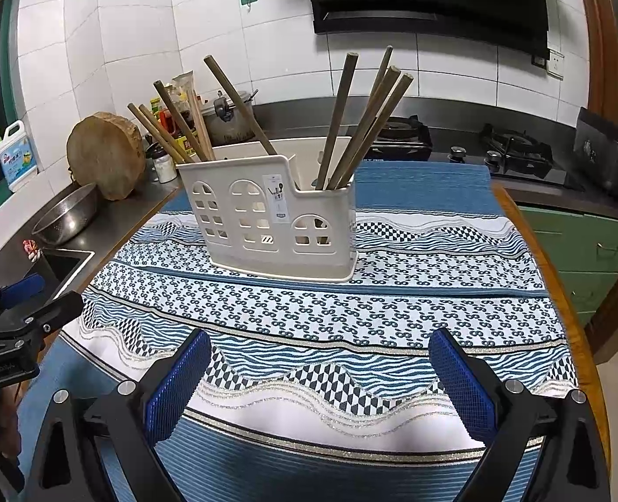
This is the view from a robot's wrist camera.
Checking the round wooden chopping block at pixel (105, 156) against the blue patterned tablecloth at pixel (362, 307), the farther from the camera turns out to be the round wooden chopping block.
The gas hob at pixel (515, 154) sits 602 mm from the camera.
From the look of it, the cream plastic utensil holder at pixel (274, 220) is 267 mm from the camera.
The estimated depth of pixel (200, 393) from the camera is 214 mm.
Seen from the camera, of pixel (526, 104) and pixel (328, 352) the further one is pixel (526, 104).
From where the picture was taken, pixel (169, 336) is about 270 mm away.
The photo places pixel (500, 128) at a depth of 693 mm.
